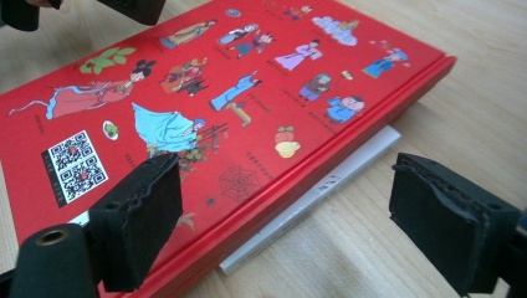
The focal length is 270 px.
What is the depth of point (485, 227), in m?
0.059
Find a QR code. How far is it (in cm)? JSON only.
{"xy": [72, 164], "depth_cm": 13.9}
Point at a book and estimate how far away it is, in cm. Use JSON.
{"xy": [205, 106], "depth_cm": 15.7}
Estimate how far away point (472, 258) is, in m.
0.061
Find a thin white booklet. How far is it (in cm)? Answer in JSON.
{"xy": [323, 186], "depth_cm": 14.7}
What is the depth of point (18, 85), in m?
0.230
